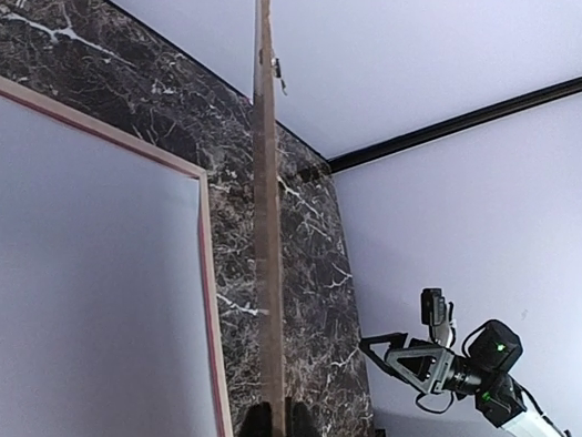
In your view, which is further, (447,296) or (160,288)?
(447,296)

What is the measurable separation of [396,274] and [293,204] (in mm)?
374

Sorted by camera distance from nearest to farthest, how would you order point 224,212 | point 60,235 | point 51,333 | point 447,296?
point 51,333 → point 60,235 → point 224,212 → point 447,296

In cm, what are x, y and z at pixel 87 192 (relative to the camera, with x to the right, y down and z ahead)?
(-18.9, -2.4, 31.8)

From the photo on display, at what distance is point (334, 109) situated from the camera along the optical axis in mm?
801

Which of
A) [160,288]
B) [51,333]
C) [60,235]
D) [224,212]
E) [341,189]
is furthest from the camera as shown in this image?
[341,189]

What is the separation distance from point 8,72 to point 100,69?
0.120 metres

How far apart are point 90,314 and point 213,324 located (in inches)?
6.30

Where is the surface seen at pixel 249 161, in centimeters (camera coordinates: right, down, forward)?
(-6.7, -9.3, 61.3)

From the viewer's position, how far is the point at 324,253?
788mm

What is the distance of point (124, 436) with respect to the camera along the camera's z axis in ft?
0.900

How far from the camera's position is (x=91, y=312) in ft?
0.951

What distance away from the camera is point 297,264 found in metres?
0.668

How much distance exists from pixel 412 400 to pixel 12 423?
858mm

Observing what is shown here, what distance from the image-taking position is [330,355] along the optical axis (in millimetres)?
685

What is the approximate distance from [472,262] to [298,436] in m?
0.892

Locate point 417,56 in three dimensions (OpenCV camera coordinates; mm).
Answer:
(245, -309, 659)

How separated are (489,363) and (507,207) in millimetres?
487

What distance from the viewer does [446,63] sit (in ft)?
2.257

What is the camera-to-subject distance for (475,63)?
0.696m

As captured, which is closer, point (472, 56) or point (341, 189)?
point (472, 56)

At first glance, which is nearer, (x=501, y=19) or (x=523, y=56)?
(x=501, y=19)

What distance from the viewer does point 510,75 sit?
2.446 feet
